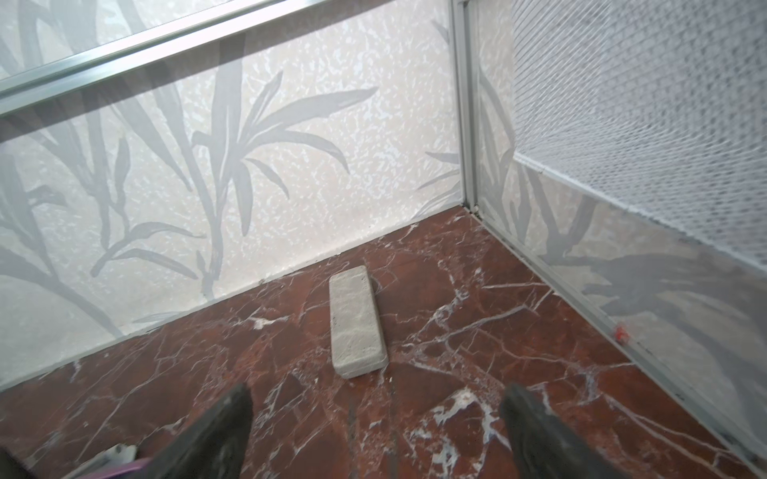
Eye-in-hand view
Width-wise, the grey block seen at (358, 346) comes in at 7 centimeters.
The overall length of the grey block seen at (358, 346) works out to 16 centimeters.
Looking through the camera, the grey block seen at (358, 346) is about 34 centimeters away.
